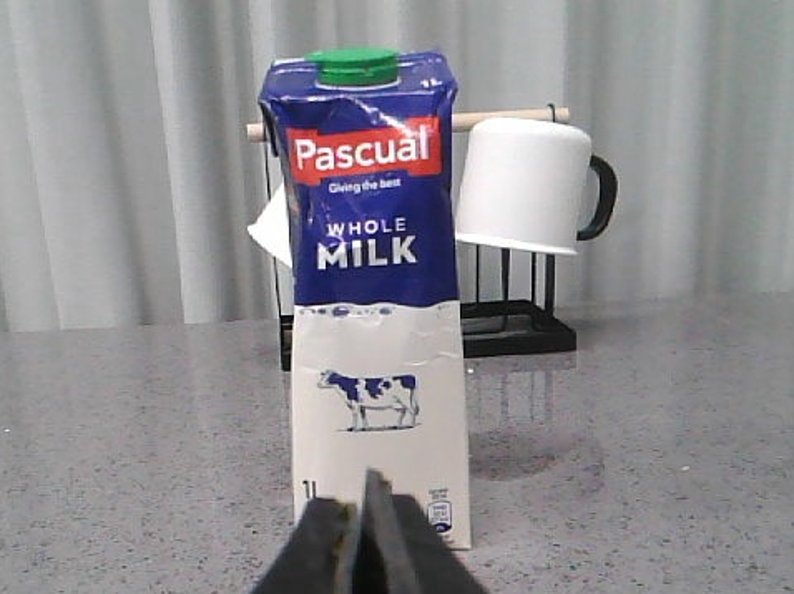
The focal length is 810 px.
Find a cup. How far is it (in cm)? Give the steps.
Location: (525, 166)
Edge pixels: (528, 249), (550, 123)
Apparent span = sqrt((550 - 528)**2 + (249 - 123)**2) = 128 px
Physical span ~ 8.6 cm
Distance from the camera = focal length * physical span / apparent span = 810 * 8.6 / 128 = 54.4 cm
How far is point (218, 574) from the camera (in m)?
0.338
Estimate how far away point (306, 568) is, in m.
0.089
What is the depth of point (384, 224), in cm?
29.7
